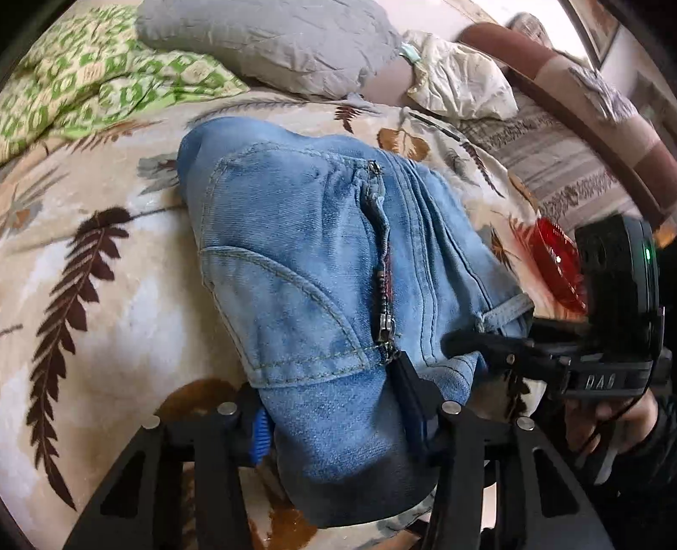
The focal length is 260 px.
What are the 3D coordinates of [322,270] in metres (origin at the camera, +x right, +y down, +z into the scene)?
(-0.006, -0.002, 0.102)

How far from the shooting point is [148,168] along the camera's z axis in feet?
0.64

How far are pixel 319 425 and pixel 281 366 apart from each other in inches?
0.99

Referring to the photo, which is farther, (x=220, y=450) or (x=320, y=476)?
(x=320, y=476)

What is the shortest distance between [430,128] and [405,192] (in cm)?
53.2

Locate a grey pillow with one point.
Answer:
(269, 41)

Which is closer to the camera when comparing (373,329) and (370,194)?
(373,329)

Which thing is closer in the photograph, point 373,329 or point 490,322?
point 373,329

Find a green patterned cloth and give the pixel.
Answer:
[81, 83]

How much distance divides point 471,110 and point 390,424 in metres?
0.83

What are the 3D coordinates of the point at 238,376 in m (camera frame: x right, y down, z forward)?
(-0.054, 0.054, 0.126)

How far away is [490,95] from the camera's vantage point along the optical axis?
54.0 centimetres

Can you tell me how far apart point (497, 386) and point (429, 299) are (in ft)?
0.42

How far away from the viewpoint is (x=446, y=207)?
162 millimetres

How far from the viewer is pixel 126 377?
0.327ft

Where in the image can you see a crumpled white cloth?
(461, 78)

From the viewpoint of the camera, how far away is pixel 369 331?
0.333 feet

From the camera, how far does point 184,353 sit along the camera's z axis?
0.12 meters

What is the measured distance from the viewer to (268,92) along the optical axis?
39.8 cm

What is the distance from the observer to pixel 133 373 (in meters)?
0.10
